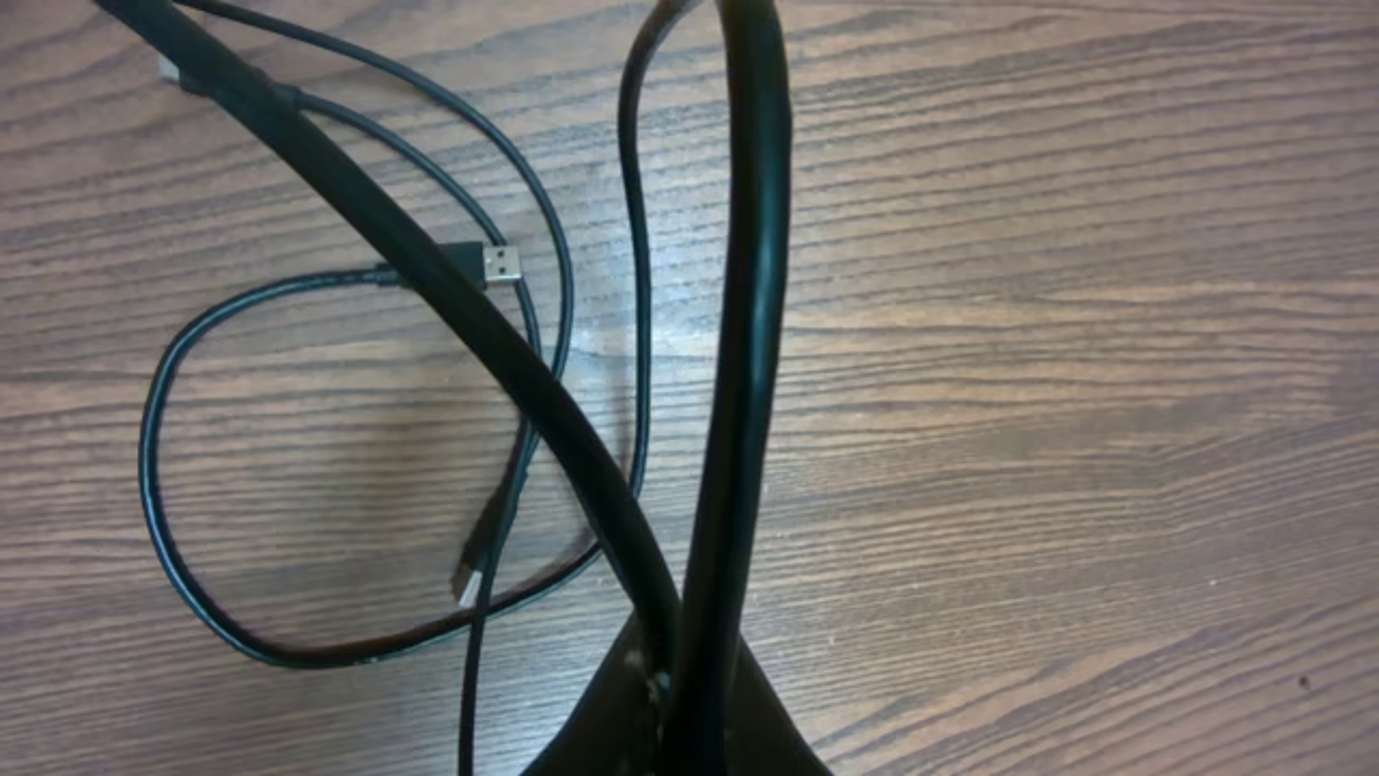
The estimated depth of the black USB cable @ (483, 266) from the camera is 9.7 inches.
